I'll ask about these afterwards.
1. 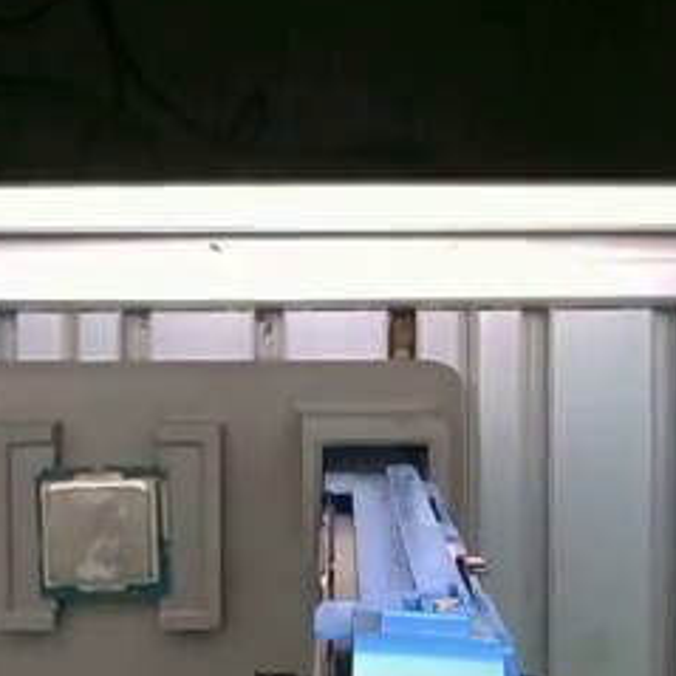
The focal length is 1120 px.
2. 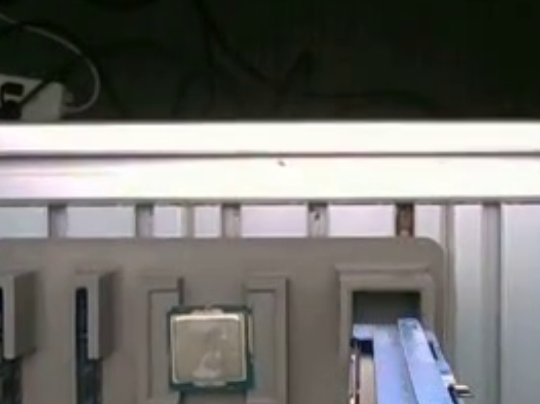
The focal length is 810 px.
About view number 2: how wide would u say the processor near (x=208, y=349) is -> 0.035 metres
